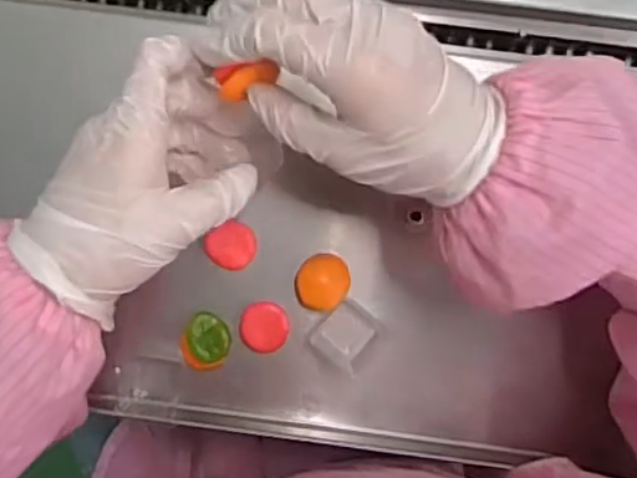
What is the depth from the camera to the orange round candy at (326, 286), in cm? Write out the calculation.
Edges: (322, 253), (322, 313)
Actual size across the view: about 3.5 cm
Size in the image = 313 - 253 = 60 px
Focal length: about 740 px
Distance from the camera = focal length * actual size / size in the image = 740 * 3.5 / 60 = 43.2 cm
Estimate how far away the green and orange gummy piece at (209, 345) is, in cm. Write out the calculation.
Edges: (204, 312), (204, 370)
Actual size across the view: about 3.4 cm
Size in the image = 370 - 312 = 58 px
Distance from the camera = focal length * actual size / size in the image = 740 * 3.4 / 58 = 43.4 cm
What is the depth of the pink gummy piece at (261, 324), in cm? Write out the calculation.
Edges: (264, 301), (264, 354)
Actual size across the view: about 3.1 cm
Size in the image = 354 - 301 = 53 px
Distance from the camera = focal length * actual size / size in the image = 740 * 3.1 / 53 = 43.3 cm
